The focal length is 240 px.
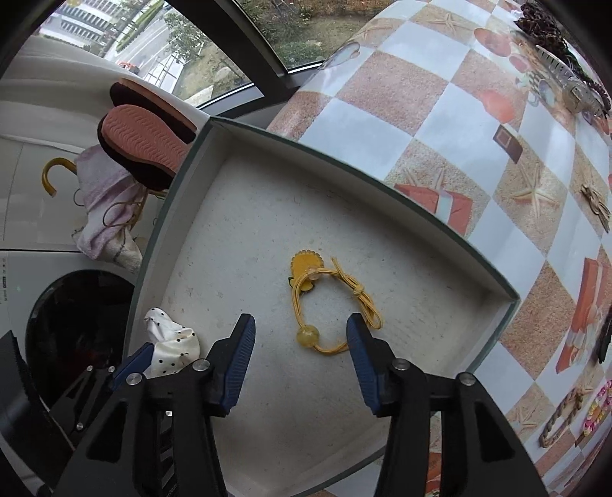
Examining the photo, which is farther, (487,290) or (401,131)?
(401,131)

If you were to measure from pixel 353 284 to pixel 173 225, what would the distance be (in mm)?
137

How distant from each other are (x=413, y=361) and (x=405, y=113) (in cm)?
15.8

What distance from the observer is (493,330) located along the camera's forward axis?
0.08 m

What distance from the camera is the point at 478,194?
11.0 cm

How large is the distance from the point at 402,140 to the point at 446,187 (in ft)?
0.13

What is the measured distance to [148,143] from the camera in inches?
11.31

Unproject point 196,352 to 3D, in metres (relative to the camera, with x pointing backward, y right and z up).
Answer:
(-0.158, -0.079, -0.070)

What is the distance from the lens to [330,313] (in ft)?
0.45

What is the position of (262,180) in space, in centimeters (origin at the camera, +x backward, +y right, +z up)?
(-15.3, -2.6, 5.5)

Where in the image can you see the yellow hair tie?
(329, 302)

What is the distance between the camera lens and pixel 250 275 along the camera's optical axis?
6.13 inches

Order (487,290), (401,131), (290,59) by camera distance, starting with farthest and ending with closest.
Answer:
(290,59) → (401,131) → (487,290)

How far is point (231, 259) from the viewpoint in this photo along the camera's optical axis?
0.530ft

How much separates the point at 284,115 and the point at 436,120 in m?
0.11

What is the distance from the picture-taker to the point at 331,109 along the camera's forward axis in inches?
5.48

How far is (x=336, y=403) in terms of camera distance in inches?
5.34

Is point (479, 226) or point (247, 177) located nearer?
point (479, 226)
